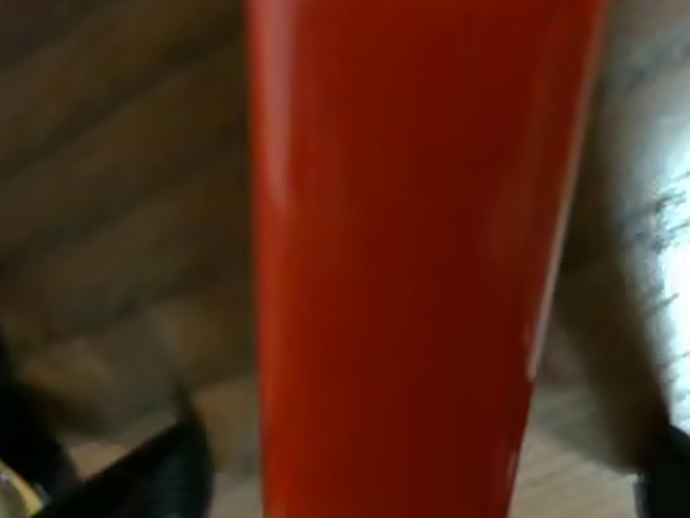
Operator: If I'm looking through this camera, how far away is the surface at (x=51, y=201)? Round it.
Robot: 3 inches
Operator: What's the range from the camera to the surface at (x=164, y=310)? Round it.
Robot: 3 inches
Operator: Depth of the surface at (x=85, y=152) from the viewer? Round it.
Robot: 3 inches
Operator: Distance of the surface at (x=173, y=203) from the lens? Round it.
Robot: 3 inches
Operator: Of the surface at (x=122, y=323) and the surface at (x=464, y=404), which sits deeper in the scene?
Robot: the surface at (x=122, y=323)
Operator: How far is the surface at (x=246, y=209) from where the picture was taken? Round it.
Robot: 3 inches
